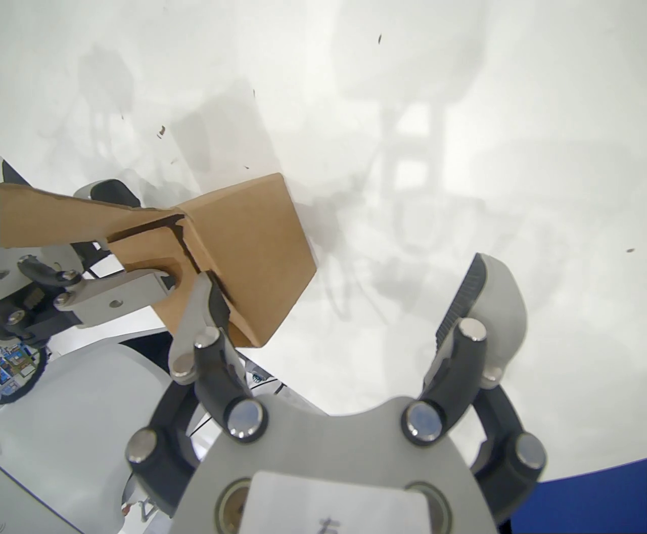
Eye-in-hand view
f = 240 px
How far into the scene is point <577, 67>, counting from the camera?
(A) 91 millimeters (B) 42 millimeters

(A) 91 millimeters

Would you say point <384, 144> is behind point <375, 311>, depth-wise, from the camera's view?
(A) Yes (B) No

(B) No

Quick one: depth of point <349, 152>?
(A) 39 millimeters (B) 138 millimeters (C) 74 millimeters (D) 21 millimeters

(B) 138 millimeters

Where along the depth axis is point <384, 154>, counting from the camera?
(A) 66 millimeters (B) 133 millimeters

(B) 133 millimeters

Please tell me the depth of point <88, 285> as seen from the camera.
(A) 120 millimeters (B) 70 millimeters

(A) 120 millimeters

